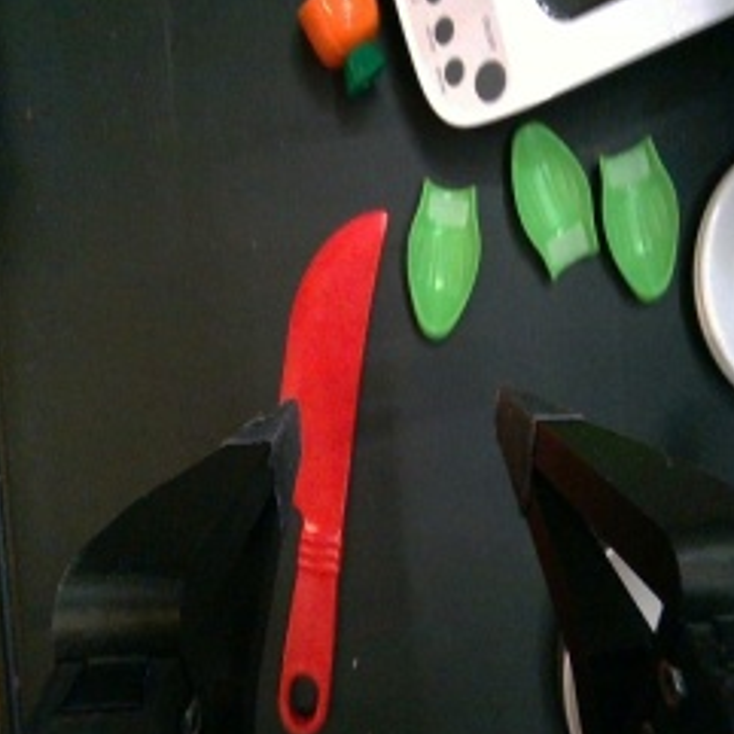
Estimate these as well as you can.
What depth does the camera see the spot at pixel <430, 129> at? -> 9.5 inches.
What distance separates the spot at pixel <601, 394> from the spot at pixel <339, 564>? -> 5.8 inches.
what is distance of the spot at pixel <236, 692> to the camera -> 3.9 inches.
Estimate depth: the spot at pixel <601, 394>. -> 9.4 inches.
